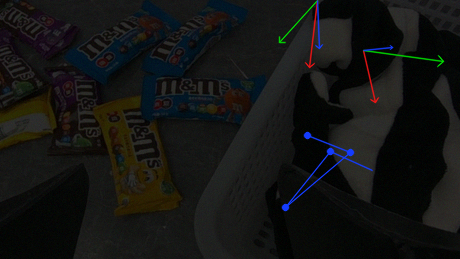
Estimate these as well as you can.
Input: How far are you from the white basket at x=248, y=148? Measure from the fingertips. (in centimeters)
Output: 10.5 cm
